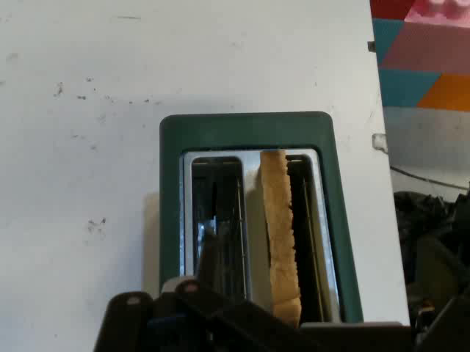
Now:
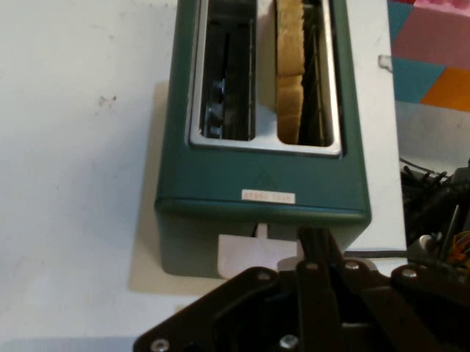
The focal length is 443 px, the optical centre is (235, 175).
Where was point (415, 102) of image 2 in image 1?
[411, 106]
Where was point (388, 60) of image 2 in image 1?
[383, 140]
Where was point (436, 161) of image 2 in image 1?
[436, 169]
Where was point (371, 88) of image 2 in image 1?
[367, 175]
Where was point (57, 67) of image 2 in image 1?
[41, 190]
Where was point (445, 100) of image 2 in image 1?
[441, 102]
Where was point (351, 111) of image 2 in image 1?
[352, 304]
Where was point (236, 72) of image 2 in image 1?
[226, 209]
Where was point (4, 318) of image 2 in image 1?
out of view
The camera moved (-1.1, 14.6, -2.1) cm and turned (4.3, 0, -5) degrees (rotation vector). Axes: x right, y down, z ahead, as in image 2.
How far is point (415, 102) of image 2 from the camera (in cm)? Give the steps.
In image 1: (411, 106)
Lens distortion: small
Corrected for the turn = (411, 106) rotated by (-4.3, 0, 5) degrees = (414, 155)
Shift in y = 155 − 102 = 53 px
Pixels from centre = 155 − 175 = -20 px
Depth = (focal length × move down − pixels from centre × move ahead) ÷ shift = (443 × 14.6 − (-20) × (-2.1)) ÷ 53 = (6467.8 − 42) ÷ 53 = 6425.8 ÷ 53 = 121.2 cm
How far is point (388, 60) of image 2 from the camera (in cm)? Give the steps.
In image 1: (383, 140)
Lens distortion: small
Corrected for the turn = (383, 140) rotated by (-4.3, 0, 5) degrees = (384, 186)
Shift in y = 186 − 60 = 126 px
Pixels from centre = 186 − 175 = 11 px
Depth = (focal length × move down − pixels from centre × move ahead) ÷ shift = (443 × 14.6 − 11 × (-2.1)) ÷ 126 = (6467.8 − (-23.1)) ÷ 126 = 6490.9 ÷ 126 = 51.5 cm
